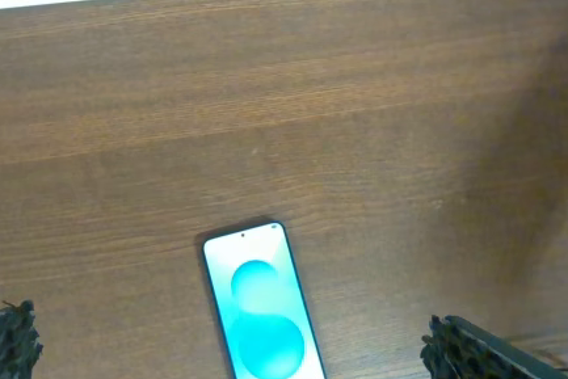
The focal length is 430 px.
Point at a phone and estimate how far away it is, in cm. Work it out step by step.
Location: (255, 281)
Opposite edges: (223, 333), (307, 311)
Span in pixels = sqrt((307 - 223)^2 + (333 - 311)^2) = 87 px
Physical span ≈ 7.4 cm
Depth = focal length * physical span / span in pixels = 430 * 7.4 / 87 = 36.6 cm
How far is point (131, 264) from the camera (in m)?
0.367
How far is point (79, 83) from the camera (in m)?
0.390
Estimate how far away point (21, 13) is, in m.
0.395
